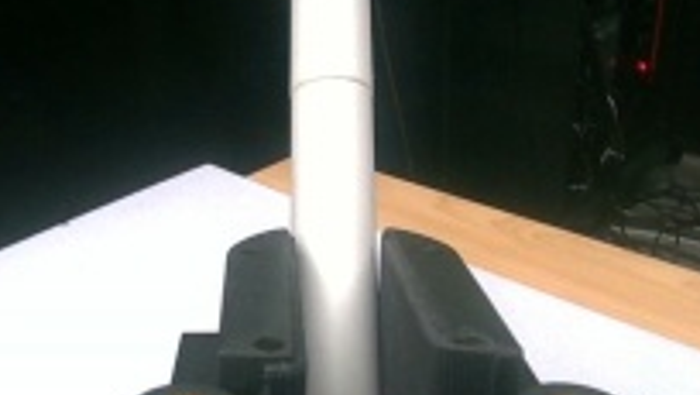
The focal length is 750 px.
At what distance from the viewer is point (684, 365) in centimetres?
33.4

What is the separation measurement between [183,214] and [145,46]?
0.55m

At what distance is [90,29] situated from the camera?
89.4cm

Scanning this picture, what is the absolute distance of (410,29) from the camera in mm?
1448

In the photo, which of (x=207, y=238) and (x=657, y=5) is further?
(x=657, y=5)

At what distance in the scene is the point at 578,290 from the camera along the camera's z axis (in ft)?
1.39

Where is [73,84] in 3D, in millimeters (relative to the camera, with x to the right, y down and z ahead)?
(-335, -138, 880)

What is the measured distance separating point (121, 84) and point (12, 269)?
1.815ft

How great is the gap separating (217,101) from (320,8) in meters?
1.05

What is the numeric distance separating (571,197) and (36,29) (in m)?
1.29

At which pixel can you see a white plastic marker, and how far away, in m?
[331, 262], 0.090 m

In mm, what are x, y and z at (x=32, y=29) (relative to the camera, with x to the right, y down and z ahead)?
(-360, -191, 820)

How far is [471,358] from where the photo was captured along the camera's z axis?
71mm

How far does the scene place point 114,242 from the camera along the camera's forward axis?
464 mm

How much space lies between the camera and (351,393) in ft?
0.28

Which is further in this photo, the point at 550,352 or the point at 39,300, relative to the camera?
the point at 39,300

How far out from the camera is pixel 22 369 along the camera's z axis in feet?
1.13

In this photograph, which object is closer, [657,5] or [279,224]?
[279,224]
